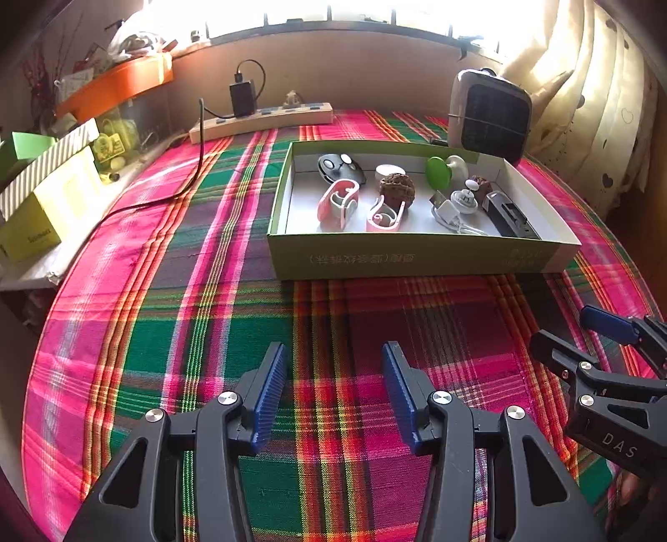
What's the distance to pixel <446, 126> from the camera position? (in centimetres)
41 cm
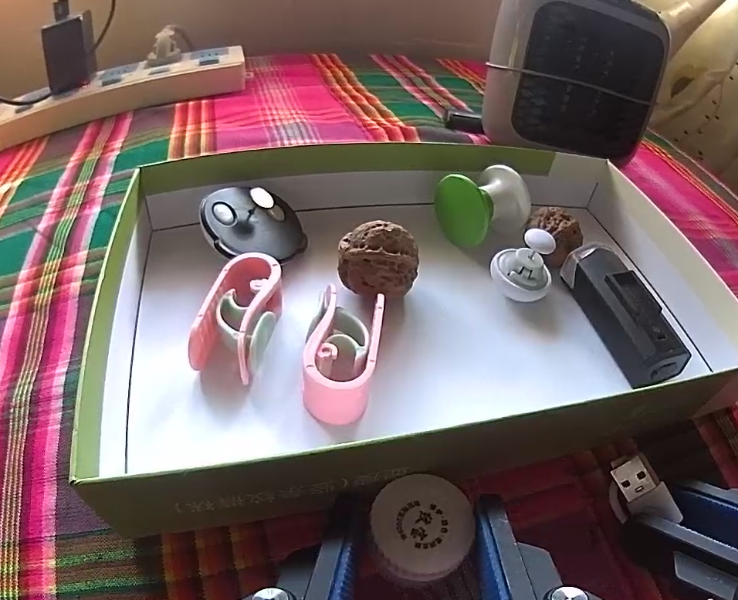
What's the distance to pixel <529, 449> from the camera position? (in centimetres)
12 cm
